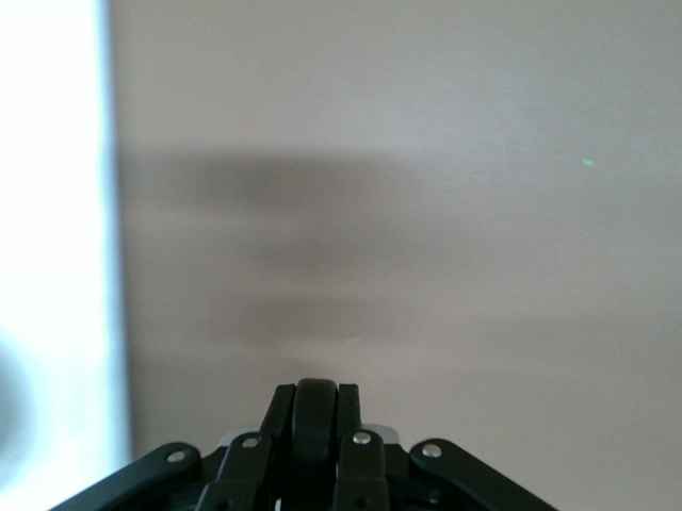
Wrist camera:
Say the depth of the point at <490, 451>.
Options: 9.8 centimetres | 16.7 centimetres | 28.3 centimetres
28.3 centimetres
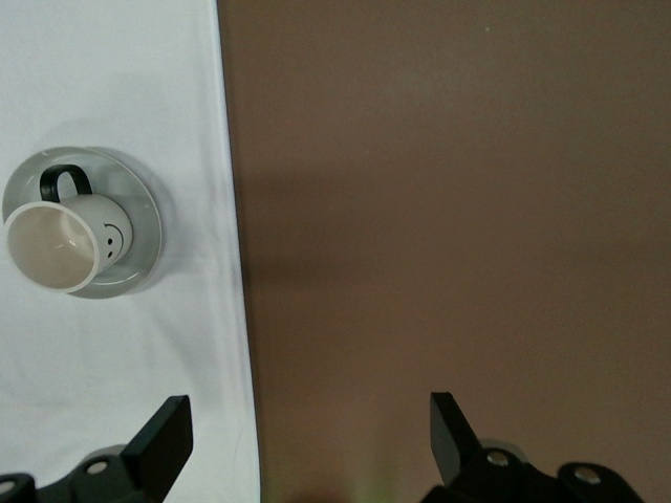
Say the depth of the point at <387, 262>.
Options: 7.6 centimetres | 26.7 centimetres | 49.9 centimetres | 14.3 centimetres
49.9 centimetres
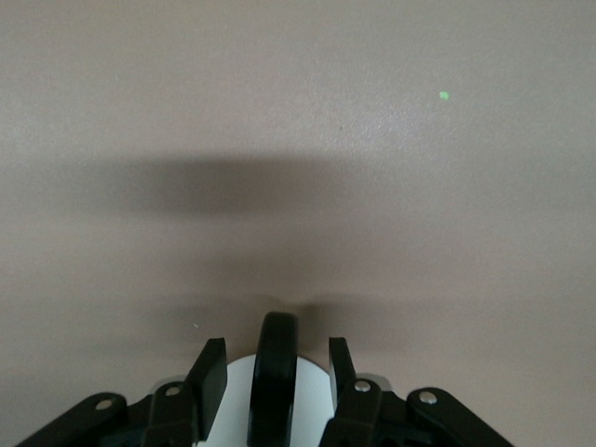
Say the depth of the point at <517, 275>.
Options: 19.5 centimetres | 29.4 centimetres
19.5 centimetres
